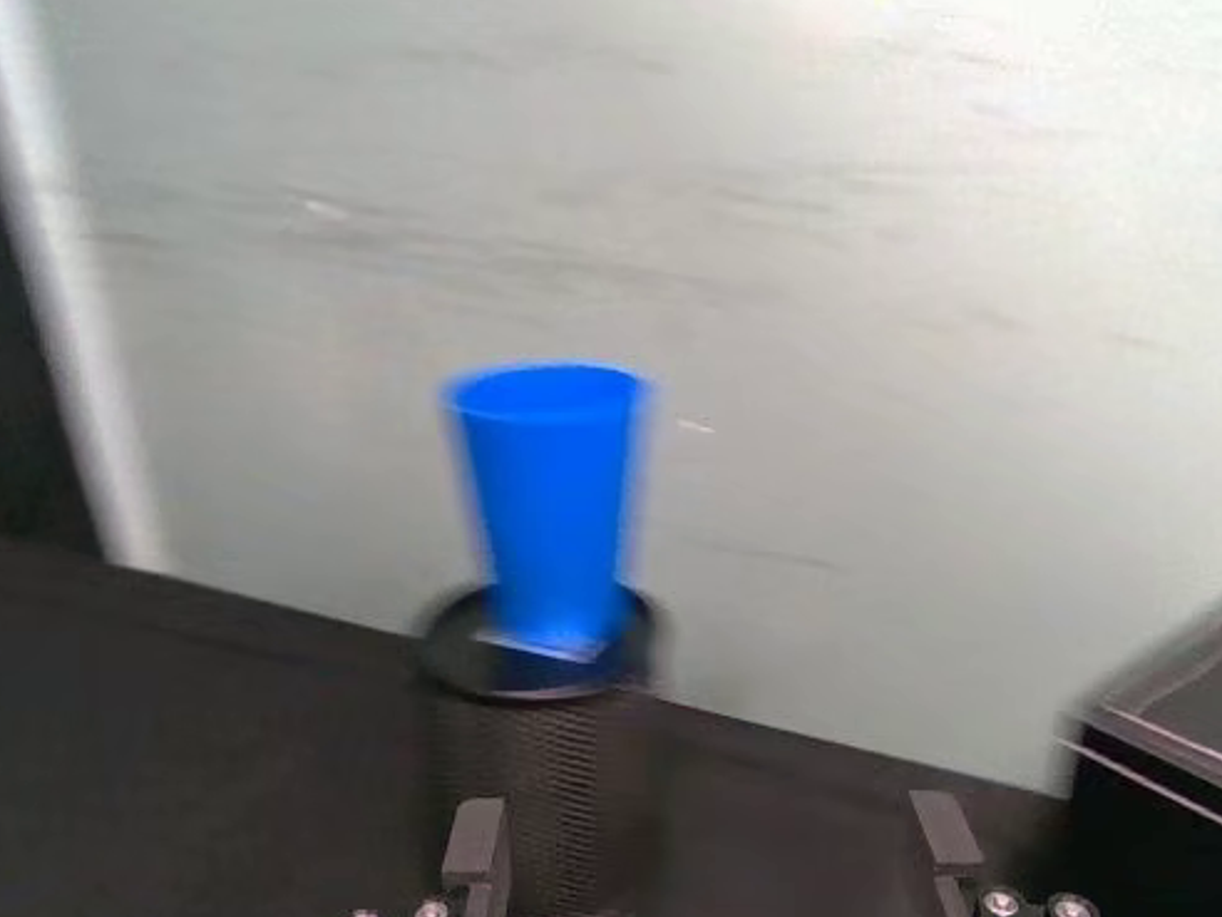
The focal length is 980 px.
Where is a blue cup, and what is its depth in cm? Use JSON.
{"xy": [552, 505], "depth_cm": 29.1}
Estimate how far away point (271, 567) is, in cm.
96.4
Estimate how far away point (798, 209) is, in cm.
60.1
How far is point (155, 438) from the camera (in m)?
0.975
